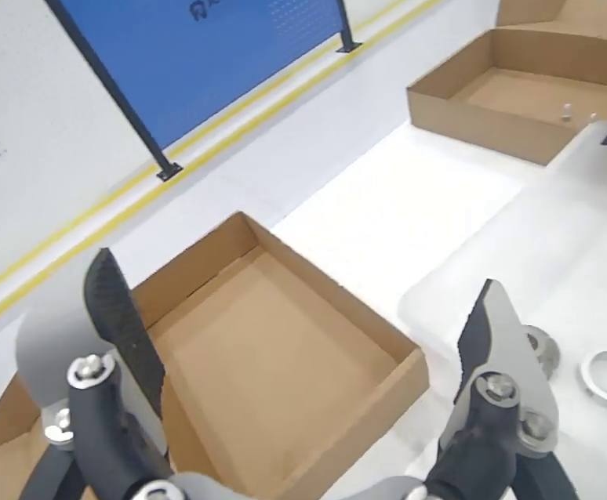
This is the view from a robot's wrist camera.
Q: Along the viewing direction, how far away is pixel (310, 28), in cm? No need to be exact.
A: 225 centimeters.
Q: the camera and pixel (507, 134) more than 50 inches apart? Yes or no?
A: No
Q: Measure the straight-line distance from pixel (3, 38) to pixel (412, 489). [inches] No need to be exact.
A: Best guess: 79 inches.
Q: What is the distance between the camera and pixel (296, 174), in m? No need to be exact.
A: Around 1.67 meters.
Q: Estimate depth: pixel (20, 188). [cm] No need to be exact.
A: Close to 162 centimeters.
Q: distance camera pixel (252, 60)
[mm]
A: 2110 millimeters.
